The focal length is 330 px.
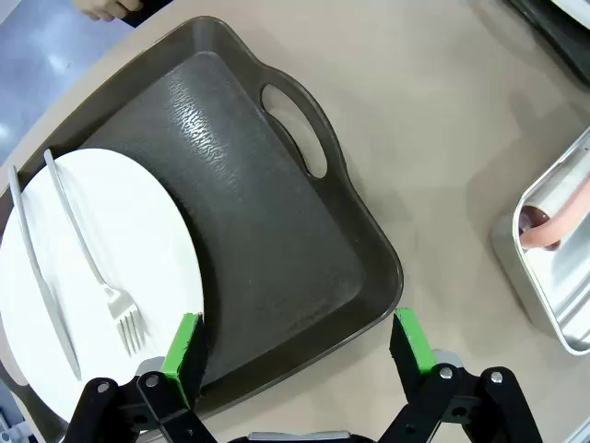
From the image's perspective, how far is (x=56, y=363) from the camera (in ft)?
0.821

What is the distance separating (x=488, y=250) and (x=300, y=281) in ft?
0.477

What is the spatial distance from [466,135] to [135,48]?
0.322 meters

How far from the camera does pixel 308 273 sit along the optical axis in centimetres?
23.8

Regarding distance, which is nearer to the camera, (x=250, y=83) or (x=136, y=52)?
(x=250, y=83)

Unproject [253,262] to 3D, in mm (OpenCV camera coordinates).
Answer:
(-29, 26, 244)

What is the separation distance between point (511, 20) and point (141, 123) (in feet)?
1.230

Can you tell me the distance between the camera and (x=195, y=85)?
26.6 cm

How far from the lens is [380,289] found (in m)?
0.222

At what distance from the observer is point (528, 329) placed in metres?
0.212

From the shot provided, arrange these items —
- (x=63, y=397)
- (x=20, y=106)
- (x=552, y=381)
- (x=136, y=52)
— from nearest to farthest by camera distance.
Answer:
(x=552, y=381) < (x=63, y=397) < (x=136, y=52) < (x=20, y=106)

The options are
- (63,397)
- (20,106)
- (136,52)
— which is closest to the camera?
(63,397)

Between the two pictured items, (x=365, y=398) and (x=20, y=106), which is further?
(x=20, y=106)

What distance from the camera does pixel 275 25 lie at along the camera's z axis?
0.265 m

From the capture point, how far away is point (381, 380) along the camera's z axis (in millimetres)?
224

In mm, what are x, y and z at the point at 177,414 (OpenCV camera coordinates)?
(-33, 53, 79)

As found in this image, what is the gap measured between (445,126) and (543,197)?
0.311 feet

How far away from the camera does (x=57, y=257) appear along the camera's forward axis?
0.868 feet

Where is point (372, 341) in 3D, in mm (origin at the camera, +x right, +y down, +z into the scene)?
(57, 83, 229)

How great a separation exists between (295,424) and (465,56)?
33.7 centimetres

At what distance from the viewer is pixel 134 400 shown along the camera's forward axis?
0.088 meters

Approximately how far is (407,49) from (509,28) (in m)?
0.123

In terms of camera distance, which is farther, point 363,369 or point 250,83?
point 250,83
